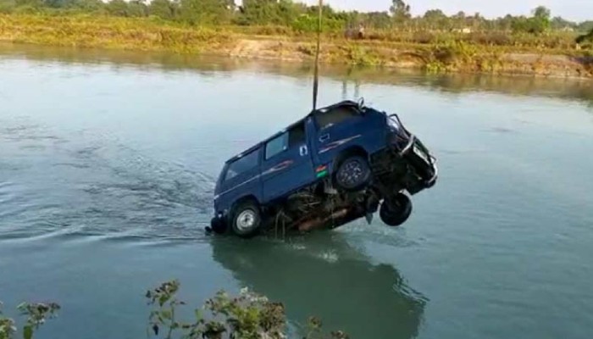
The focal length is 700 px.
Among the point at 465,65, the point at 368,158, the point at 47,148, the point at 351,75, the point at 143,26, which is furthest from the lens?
the point at 143,26

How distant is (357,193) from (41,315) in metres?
7.64

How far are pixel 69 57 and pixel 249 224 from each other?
150 ft

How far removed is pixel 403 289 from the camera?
11.5 meters

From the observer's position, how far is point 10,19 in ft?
246

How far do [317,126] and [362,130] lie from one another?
0.85m

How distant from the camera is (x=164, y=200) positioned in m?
16.5

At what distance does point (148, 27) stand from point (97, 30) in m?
5.61

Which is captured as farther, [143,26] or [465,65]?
[143,26]

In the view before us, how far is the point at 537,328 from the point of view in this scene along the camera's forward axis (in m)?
10.2

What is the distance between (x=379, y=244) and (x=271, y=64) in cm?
4613

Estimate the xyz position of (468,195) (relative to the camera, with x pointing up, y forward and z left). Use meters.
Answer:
(-0.67, 18.03, -4.46)

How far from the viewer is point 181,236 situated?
45.8 ft

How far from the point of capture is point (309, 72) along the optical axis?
5300 centimetres

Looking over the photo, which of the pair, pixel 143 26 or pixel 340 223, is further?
pixel 143 26

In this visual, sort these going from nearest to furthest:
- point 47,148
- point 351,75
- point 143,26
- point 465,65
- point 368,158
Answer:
point 368,158
point 47,148
point 351,75
point 465,65
point 143,26

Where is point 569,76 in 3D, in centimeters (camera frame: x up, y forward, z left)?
(798, 6003, -2351)

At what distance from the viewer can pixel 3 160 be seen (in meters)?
19.2

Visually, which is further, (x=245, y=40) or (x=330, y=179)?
(x=245, y=40)

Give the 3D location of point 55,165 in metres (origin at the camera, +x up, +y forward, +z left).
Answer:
(0.11, 19.25, 6.65)

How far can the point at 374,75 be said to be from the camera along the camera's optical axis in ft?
171

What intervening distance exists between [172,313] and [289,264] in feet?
21.3

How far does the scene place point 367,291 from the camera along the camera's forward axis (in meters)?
11.4
